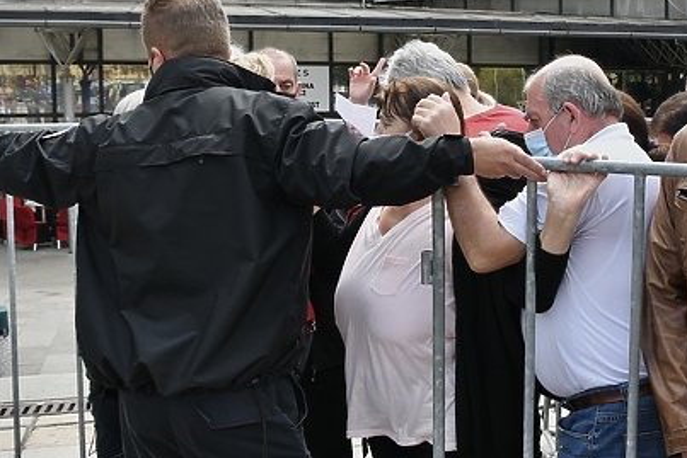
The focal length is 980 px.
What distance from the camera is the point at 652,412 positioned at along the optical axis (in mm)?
2596

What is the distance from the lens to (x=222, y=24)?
2.92 m

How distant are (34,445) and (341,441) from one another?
230 cm

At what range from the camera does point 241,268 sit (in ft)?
8.72

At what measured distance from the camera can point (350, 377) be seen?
327 cm

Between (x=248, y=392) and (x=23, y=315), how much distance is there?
32.2 ft

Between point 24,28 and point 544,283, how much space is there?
55.1ft

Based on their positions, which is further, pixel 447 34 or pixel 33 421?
pixel 447 34

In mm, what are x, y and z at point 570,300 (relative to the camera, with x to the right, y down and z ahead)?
(626, 199, 2669)

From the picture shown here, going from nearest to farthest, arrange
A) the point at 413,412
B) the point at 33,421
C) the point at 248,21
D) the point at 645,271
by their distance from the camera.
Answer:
1. the point at 645,271
2. the point at 413,412
3. the point at 33,421
4. the point at 248,21

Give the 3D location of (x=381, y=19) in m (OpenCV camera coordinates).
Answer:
(0.67, -3.76, 17.46)

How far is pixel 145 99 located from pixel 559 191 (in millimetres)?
1175

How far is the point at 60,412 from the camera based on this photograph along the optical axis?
6207 mm

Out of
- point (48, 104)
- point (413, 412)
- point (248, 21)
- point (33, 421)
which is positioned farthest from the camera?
point (48, 104)

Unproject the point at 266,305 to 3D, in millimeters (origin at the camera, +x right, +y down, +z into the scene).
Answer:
(-203, 206, 2726)

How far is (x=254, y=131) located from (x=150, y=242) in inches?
15.8

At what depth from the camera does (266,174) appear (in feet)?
8.77

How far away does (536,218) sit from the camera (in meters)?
2.62

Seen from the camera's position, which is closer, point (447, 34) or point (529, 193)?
point (529, 193)

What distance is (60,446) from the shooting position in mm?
5426

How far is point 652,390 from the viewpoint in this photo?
8.41 ft

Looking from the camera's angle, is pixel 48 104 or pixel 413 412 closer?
pixel 413 412

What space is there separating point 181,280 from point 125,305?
20 cm
